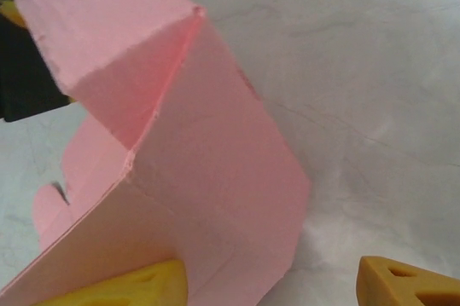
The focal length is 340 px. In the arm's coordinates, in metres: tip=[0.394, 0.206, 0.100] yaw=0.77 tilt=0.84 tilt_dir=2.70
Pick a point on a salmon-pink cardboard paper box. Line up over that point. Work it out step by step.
Salmon-pink cardboard paper box: pixel (179, 167)
Going straight down, the gripper lands at: (333, 268)
Error right in the image ≈ -0.015 m
Error up in the image ≈ 0.027 m
Image right, in the arm's axes = (cos(yaw), sin(yaw)) = (cos(0.77), sin(0.77)) = (0.718, 0.696)
Image up, in the arm's axes = (-sin(yaw), cos(yaw)) = (-0.696, 0.718)
Move = error right * image right + error up * image up = -0.015 * (0.718, 0.696) + 0.027 * (-0.696, 0.718) = (-0.030, 0.009) m
New position = tip + move = (0.394, 0.206) + (-0.030, 0.009) = (0.364, 0.215) m
Length of the move = sqrt((-0.030)^2 + 0.009^2) = 0.031 m
Lined up to begin with (within 0.02 m)? 0.031 >= 0.02, so no
